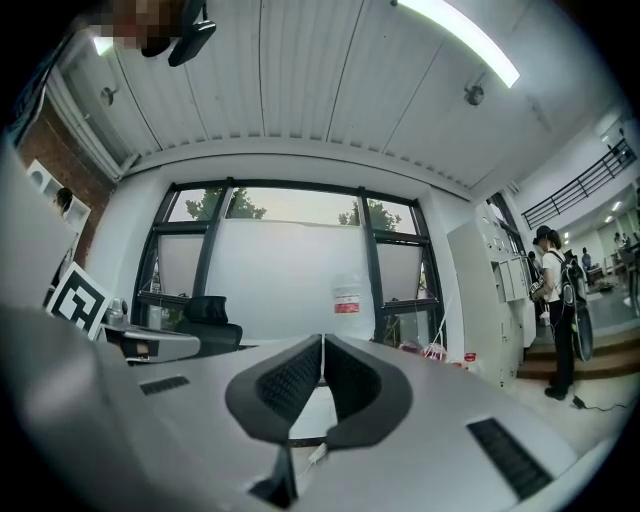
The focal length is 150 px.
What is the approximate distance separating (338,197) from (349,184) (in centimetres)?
25.1

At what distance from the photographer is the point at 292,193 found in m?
1.77

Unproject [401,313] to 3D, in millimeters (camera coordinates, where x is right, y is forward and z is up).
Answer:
(843, 1448, -589)

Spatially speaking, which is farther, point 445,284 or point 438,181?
point 438,181

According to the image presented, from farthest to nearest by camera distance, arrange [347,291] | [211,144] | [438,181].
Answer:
[438,181], [211,144], [347,291]

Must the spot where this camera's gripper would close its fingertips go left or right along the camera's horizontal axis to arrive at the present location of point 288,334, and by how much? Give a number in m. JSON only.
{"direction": "left", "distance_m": 0.300}

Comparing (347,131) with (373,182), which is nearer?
(347,131)

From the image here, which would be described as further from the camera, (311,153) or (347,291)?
(311,153)

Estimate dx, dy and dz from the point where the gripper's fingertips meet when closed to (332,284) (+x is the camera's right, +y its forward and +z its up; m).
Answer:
(0.072, 0.852, -0.116)

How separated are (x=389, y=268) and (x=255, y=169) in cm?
199.9

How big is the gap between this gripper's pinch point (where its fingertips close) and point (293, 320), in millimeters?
1333

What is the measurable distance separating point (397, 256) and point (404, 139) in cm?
149.3

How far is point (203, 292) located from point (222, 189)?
1.20 m

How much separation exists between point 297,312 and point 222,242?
1.05 m

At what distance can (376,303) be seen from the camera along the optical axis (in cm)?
142.8

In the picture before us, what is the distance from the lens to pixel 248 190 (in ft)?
5.52

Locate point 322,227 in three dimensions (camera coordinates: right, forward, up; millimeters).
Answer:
(2, 1657, 344)

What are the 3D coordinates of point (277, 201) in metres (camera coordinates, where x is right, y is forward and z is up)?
(-0.535, 1.693, 0.678)

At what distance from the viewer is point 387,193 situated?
2.02 m

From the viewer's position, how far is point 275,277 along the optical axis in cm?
139.5

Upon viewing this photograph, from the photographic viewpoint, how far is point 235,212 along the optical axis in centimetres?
156.3

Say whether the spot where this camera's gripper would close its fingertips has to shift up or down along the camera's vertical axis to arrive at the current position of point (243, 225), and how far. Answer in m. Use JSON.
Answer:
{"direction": "up", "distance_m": 0.407}

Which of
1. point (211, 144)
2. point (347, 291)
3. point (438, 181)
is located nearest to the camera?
point (347, 291)

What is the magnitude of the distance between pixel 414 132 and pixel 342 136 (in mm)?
889

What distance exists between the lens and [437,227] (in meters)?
1.68

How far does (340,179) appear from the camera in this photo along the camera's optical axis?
1.81 m

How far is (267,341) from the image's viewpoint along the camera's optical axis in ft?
3.97
